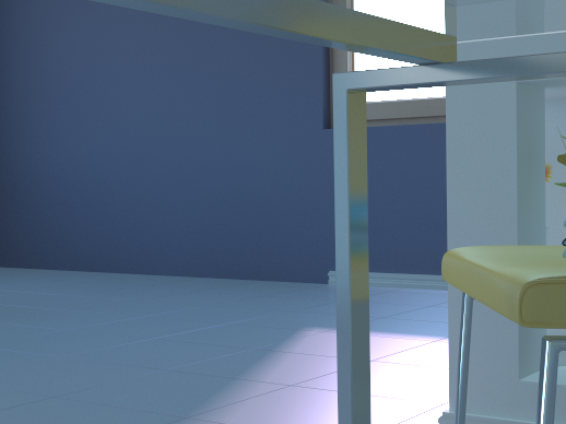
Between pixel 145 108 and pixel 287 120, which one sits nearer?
pixel 287 120

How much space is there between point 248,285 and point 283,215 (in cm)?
38

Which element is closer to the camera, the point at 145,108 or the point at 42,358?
the point at 42,358

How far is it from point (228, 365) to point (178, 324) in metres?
0.81

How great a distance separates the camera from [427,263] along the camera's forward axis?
4146 mm

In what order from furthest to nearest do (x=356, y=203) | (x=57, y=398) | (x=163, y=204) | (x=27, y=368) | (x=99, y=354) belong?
(x=163, y=204) > (x=99, y=354) > (x=27, y=368) > (x=57, y=398) > (x=356, y=203)

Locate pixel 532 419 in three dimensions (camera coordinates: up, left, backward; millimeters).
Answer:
(-340, -410, -1568)

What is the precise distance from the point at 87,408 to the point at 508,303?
1414mm

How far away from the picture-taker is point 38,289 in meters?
4.53

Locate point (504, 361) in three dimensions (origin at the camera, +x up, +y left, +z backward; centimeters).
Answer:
(-25, -37, -160)

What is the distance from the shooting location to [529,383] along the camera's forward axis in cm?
157

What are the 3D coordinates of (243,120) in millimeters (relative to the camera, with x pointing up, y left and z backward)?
(443, 192, -4729)

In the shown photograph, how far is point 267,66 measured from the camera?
4632mm

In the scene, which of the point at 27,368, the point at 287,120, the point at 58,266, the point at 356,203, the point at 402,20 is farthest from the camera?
the point at 58,266

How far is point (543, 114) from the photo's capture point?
1.67m

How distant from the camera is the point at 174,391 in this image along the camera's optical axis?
7.17 ft

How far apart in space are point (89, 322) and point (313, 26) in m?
2.85

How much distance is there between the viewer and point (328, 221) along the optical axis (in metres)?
4.45

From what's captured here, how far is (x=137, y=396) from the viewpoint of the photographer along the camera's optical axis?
2.15 metres

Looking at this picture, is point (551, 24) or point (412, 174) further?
point (412, 174)

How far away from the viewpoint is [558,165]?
74.5 inches

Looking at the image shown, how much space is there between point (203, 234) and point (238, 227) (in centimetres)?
23

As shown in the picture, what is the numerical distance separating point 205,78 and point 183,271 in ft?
3.24
